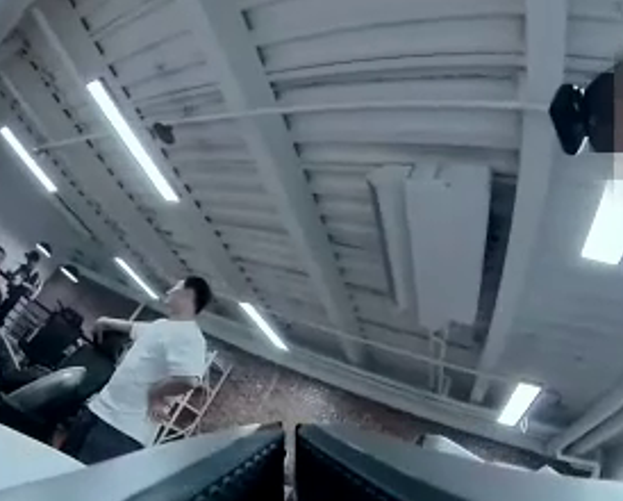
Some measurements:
[INFO] the spot at pixel (426, 244) distance to camera: 2.25 metres
[INFO] depth to the spot at pixel (469, 87): 1.68 metres
[INFO] the spot at pixel (430, 256) to the spot at pixel (144, 358) depth separation: 0.89 metres
